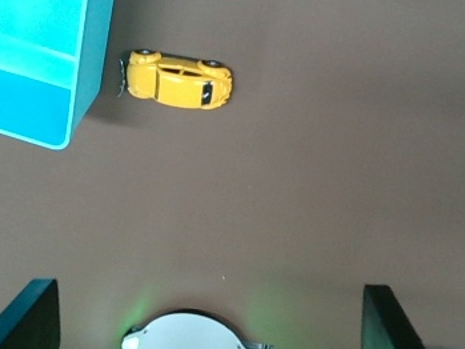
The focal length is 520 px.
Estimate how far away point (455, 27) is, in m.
0.48
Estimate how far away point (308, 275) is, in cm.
62.6
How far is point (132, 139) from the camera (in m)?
0.57
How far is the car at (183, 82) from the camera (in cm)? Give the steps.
Actual span ≈ 11.4 cm
Opposite edges: (121, 72), (232, 90)
Apparent span = √((232 - 121)² + (90 - 72)²) = 112 px
Distance = focal length · actual span / apparent span = 520 · 11.4 / 112 = 52.9 cm
